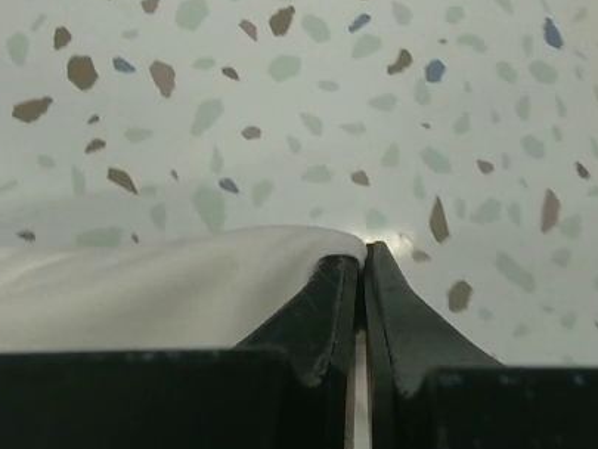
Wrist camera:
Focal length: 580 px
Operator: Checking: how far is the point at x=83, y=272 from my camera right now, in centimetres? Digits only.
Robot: 30
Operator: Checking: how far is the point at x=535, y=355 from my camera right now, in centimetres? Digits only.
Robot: 33
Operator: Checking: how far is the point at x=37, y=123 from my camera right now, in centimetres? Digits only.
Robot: 31
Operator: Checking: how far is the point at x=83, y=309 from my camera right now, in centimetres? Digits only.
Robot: 30
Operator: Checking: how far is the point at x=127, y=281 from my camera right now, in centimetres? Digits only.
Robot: 30
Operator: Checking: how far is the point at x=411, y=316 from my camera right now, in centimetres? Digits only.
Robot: 9
